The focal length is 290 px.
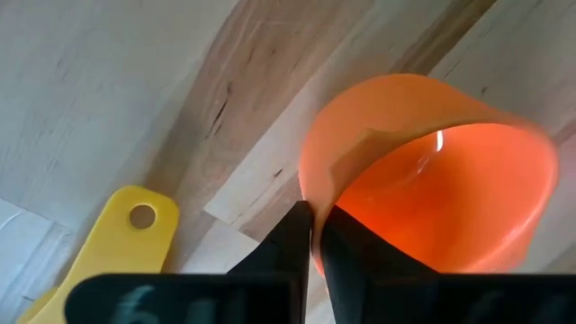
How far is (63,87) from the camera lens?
122 millimetres

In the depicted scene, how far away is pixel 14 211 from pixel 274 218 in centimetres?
12.8

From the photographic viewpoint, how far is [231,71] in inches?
5.09

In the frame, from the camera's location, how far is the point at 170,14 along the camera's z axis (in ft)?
0.384

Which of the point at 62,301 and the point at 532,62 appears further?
the point at 532,62

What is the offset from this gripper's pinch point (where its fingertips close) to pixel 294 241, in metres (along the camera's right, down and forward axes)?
(-0.009, 0.000, -0.037)

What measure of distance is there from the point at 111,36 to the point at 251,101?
2.44 inches

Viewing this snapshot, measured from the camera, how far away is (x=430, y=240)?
0.448 feet

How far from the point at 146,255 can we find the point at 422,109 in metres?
0.124

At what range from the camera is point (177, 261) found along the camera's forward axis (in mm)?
167

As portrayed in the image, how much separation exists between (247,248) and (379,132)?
11.0 centimetres

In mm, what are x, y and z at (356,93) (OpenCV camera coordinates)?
(30, -32, 131)

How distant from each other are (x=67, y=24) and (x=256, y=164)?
0.096 meters

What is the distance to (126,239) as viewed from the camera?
0.120 m

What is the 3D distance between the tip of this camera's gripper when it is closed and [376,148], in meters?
0.034

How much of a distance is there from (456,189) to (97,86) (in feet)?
0.555

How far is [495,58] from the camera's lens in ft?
0.474

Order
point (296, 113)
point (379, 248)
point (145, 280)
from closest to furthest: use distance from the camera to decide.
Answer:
1. point (145, 280)
2. point (379, 248)
3. point (296, 113)

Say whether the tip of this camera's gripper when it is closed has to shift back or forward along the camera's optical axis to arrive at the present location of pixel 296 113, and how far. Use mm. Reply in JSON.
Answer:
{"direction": "forward", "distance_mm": 32}

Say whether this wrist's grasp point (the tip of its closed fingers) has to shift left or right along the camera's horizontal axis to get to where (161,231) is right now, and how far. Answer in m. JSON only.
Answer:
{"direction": "left", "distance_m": 0.065}

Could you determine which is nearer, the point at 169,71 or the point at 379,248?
the point at 379,248

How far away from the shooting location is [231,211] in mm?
159

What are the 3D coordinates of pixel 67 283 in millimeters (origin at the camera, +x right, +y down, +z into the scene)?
(-91, 49, 119)

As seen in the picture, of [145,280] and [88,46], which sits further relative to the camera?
[88,46]

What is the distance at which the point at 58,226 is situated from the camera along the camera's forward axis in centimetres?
14.7

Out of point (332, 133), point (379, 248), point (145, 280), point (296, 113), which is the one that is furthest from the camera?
point (296, 113)

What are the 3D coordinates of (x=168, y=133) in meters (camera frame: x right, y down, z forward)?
(-0.057, -0.015, 0.136)
